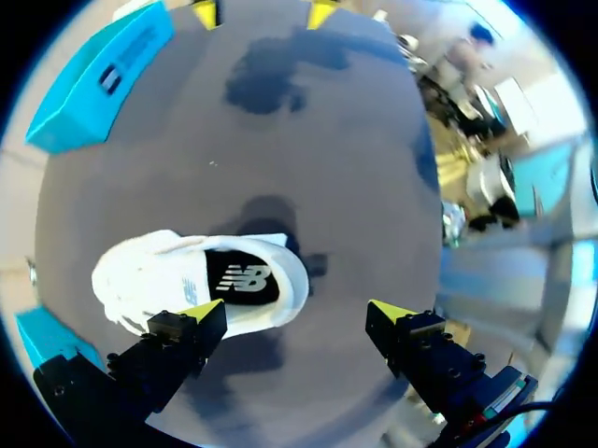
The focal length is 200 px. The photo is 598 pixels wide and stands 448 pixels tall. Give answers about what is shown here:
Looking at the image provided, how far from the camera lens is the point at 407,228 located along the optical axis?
28.4 centimetres

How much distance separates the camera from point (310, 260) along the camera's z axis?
0.831ft

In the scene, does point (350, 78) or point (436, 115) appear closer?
point (350, 78)

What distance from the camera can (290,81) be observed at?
272 millimetres

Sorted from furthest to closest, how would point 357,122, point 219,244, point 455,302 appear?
point 455,302, point 357,122, point 219,244

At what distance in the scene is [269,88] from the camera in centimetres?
26.4

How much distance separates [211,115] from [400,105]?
1.179 feet

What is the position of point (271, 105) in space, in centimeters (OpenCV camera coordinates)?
(-4.0, -19.0, 26.2)

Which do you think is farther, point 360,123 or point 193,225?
point 360,123

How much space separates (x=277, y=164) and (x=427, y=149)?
300mm

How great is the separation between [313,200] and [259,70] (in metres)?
0.261

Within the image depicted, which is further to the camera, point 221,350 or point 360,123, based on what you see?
point 360,123

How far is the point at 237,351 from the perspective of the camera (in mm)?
226

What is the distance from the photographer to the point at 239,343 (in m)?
0.228

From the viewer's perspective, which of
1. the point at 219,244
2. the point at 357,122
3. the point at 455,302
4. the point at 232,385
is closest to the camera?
the point at 219,244

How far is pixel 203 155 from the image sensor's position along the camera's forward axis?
0.785 feet

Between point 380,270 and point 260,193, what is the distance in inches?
7.99

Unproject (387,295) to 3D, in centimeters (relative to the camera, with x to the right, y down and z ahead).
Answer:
(13.8, 10.2, 26.9)

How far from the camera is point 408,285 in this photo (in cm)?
27.7

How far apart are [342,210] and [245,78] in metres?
0.277

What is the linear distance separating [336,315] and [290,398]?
16.6 centimetres

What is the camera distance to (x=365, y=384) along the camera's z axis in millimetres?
253

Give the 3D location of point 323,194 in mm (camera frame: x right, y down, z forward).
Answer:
(36, -46, 264)
